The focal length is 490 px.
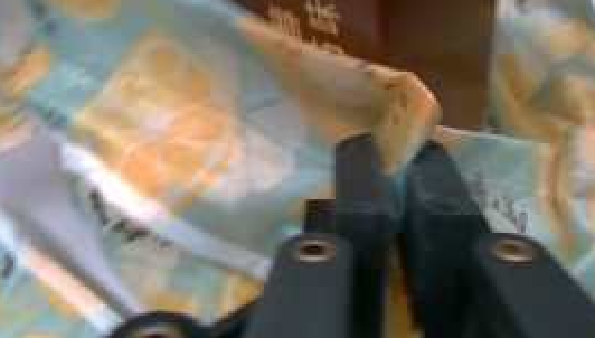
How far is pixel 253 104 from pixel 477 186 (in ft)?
0.198

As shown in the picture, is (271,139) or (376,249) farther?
(271,139)

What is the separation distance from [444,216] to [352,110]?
0.139 ft

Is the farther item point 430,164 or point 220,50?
point 220,50

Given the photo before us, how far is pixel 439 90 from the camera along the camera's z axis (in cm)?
11.1

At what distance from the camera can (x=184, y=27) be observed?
131 millimetres

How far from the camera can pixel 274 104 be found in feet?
0.411

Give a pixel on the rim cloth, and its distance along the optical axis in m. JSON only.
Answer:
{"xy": [397, 177], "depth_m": 0.091}

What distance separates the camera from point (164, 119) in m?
0.144

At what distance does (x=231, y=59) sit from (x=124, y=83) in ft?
0.151

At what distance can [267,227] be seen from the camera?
129 mm

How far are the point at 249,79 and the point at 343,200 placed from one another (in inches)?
2.25

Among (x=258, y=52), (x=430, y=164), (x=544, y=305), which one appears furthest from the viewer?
(x=258, y=52)

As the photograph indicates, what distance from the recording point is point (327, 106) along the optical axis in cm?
11.4

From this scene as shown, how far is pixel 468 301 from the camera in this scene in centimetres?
7.1

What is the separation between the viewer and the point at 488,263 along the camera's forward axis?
0.066m

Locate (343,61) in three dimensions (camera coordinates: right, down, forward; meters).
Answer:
(0.009, -0.022, 0.096)

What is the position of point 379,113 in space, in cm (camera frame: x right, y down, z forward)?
(1.8, -1.2, 10.3)
